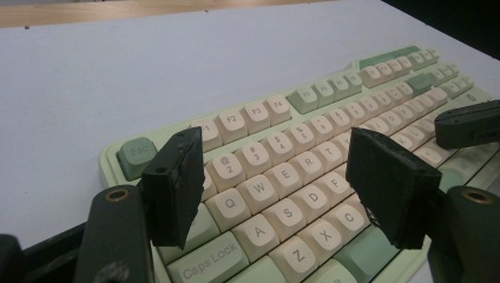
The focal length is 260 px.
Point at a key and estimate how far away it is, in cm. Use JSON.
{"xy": [256, 235], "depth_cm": 12.0}
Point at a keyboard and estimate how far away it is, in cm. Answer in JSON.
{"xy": [282, 230], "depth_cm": 12.6}
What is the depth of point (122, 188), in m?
0.072
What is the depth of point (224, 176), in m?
0.135
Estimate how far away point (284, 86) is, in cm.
26.1
